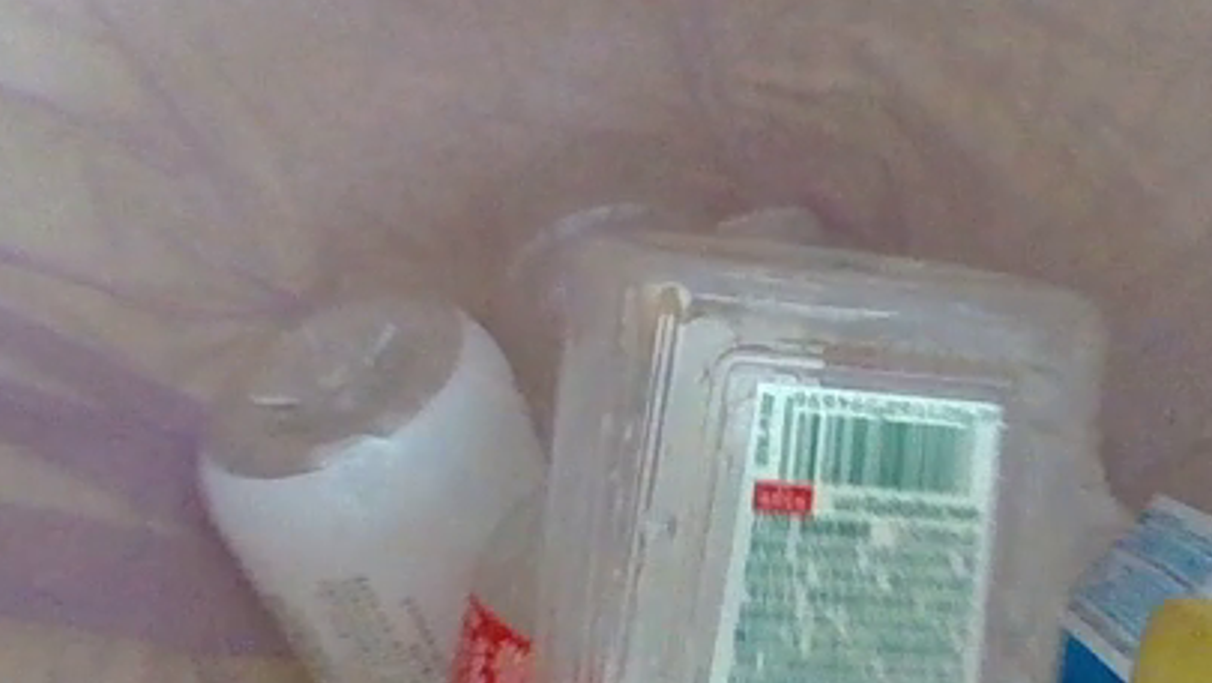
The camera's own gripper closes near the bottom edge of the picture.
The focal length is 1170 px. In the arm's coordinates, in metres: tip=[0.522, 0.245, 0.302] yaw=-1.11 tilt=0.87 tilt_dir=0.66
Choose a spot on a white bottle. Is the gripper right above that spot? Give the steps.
White bottle: pixel (369, 507)
Where the gripper would land: (628, 678)
Offset right in the image ≈ -0.062 m
Offset up in the image ≈ 0.033 m
Image right, in the arm's axes = (cos(yaw), sin(yaw)) = (cos(-1.11), sin(-1.11)) = (0.445, -0.896)
Image up, in the arm's axes = (-sin(yaw), cos(yaw)) = (0.896, 0.445)
Move = offset right · image right + offset up · image up = -0.062 · (0.445, -0.896) + 0.033 · (0.896, 0.445) = (0.002, 0.070) m
New position = tip + move = (0.522, 0.245) + (0.002, 0.070) = (0.524, 0.315) m
Distance to move = √(0.002² + 0.070²) = 0.070 m
Lined up (within 0.02 m)? 0.070 ≥ 0.02, so no
